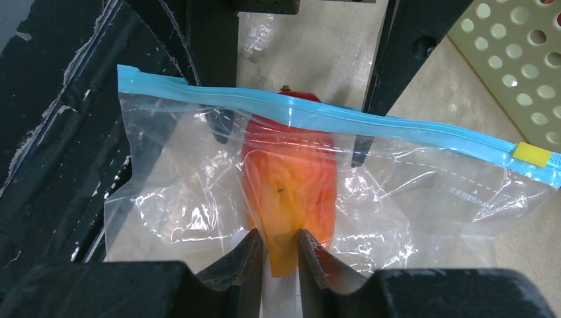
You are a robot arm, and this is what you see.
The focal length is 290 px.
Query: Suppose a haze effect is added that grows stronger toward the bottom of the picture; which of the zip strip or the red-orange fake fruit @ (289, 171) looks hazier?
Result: the red-orange fake fruit
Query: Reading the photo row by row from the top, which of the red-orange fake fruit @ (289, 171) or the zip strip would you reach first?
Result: the zip strip
